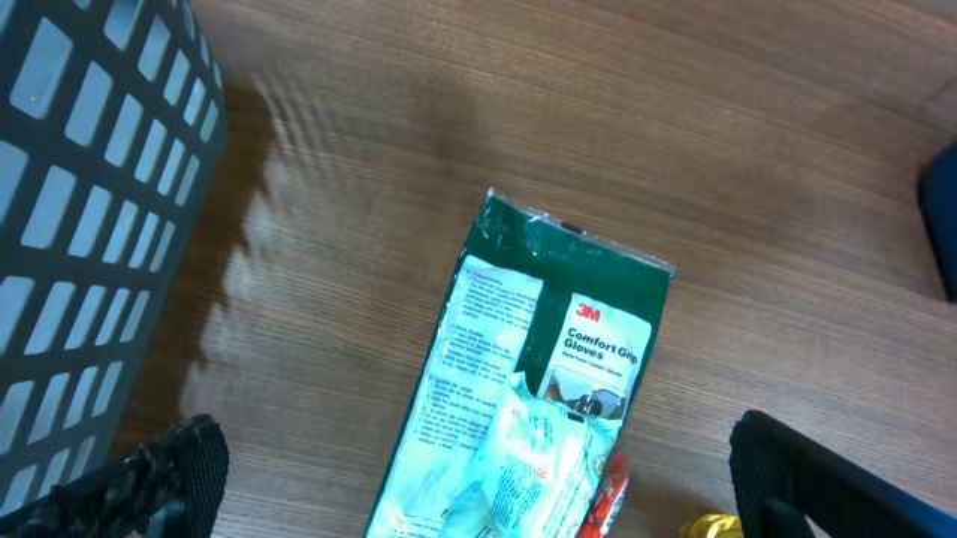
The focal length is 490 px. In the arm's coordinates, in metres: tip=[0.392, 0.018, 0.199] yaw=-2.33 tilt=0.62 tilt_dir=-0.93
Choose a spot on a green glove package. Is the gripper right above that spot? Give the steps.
Green glove package: pixel (557, 293)
Where the gripper would land: (436, 374)
Gap right in the image: about 0.075 m
Gap up in the image: about 0.050 m
Image right, in the arm's axes = (cos(yaw), sin(yaw)) = (cos(-2.33), sin(-2.33)) = (-0.688, -0.725)
Image up, in the arm's axes = (-sin(yaw), cos(yaw)) = (0.725, -0.688)
Move = gap right * image right + gap up * image up = 0.075 * (-0.688, -0.725) + 0.050 * (0.725, -0.688) = (-0.015, -0.089) m
New position = tip + move = (0.392, 0.018) + (-0.015, -0.089) = (0.377, -0.071) m
Length of the move = sqrt((-0.015)^2 + (-0.089)^2) = 0.090 m
Lined up (within 0.02 m)? 0.090 >= 0.02, so no
